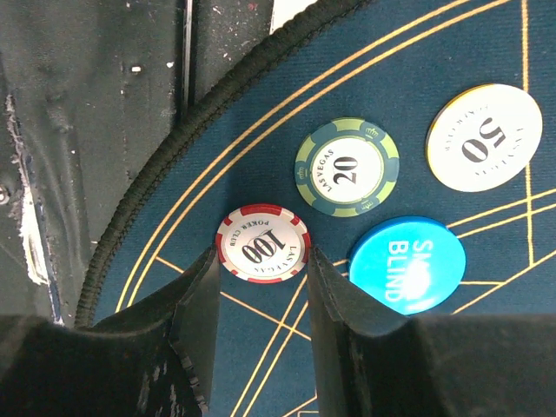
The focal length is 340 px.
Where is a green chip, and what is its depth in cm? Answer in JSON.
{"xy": [348, 161], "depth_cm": 13.0}
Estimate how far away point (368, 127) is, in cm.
12.5
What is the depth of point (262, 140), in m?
0.131
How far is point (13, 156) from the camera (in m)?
0.139
